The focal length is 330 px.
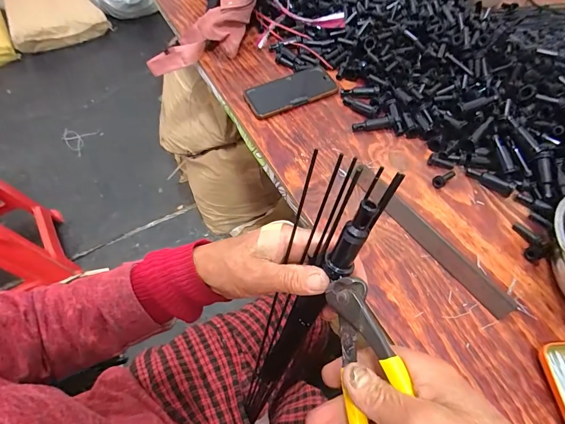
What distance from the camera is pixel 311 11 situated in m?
0.723

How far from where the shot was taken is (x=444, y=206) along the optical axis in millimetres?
490

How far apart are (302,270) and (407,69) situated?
0.486 metres

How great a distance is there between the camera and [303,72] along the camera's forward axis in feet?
2.121

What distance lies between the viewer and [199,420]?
17.91 inches

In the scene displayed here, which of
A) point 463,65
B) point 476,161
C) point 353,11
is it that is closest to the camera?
point 476,161

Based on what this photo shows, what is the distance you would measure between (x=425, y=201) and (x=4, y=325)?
504 mm

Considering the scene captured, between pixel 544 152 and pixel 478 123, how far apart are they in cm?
10.0

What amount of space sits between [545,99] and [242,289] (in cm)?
54.3

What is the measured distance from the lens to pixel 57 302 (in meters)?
0.315

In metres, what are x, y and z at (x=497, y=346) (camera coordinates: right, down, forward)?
(0.249, 0.156, 0.382)

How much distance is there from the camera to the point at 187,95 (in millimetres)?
1010

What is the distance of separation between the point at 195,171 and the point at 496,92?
0.925 metres

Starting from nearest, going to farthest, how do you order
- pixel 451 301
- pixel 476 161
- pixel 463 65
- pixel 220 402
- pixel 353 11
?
pixel 451 301 < pixel 220 402 < pixel 476 161 < pixel 463 65 < pixel 353 11

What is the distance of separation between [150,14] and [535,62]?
255.3 centimetres

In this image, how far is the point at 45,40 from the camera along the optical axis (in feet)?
7.139

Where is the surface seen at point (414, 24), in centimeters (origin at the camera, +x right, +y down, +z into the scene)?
(24.0, -34.1, 60.2)

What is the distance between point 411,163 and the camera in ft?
1.746

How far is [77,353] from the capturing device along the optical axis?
31.9 centimetres

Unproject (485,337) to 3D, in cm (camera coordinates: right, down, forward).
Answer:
(23.8, 14.8, 38.8)

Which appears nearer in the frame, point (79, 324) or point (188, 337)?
point (79, 324)

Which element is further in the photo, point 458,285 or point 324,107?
point 324,107

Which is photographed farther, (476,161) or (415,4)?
(415,4)
